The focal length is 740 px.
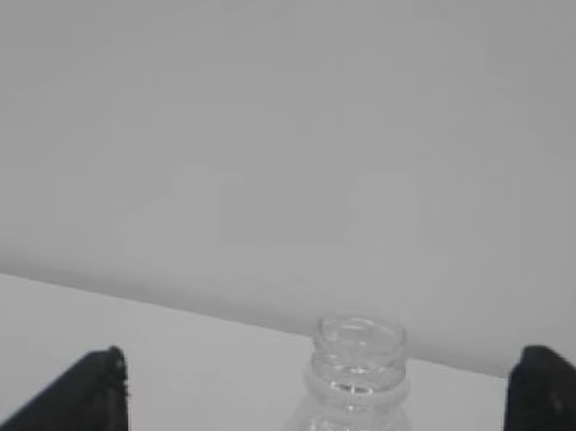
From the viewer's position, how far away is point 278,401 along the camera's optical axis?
1.531ft

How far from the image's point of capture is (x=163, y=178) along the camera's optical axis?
0.54m

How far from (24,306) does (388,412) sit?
1.302 feet

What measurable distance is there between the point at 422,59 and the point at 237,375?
23.6 centimetres

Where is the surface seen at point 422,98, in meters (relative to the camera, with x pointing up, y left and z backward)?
(0.074, -0.085, -0.462)

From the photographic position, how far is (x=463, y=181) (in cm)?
47.8

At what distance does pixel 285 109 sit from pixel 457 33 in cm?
12.1

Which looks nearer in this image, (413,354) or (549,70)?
(549,70)

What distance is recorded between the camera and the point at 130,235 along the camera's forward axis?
571mm

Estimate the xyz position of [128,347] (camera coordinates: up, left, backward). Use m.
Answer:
(-0.091, 0.109, -0.513)

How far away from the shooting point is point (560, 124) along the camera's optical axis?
445mm

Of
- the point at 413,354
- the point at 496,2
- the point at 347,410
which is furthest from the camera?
the point at 413,354

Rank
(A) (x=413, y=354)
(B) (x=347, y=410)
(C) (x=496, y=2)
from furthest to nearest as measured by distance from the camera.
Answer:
(A) (x=413, y=354), (C) (x=496, y=2), (B) (x=347, y=410)

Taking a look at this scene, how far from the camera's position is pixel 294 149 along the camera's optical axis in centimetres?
50.2

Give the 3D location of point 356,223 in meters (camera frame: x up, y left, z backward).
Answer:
(-0.006, -0.048, -0.512)

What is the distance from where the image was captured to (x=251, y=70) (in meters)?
0.49

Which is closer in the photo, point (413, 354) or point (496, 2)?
point (496, 2)

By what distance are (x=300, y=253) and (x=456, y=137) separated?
14.2 cm

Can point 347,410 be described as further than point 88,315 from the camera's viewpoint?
No

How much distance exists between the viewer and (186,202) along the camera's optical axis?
1.786ft

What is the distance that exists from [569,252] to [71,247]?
37.1 cm

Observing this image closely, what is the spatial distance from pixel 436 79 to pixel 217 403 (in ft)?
0.80

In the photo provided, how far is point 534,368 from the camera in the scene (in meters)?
0.10
